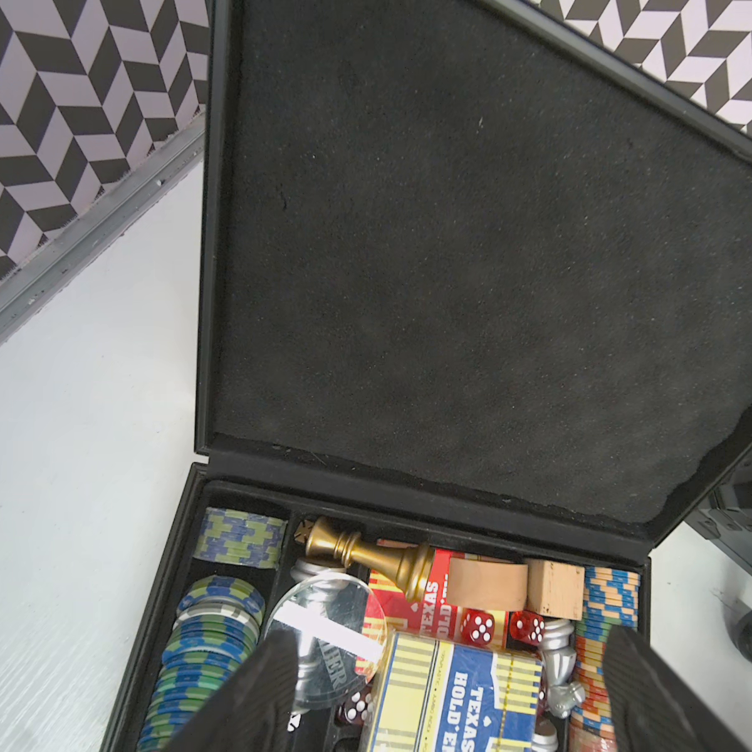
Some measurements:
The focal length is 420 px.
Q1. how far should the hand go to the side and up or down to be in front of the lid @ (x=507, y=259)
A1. right 44 millimetres, up 50 millimetres

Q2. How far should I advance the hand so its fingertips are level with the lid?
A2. 124 millimetres

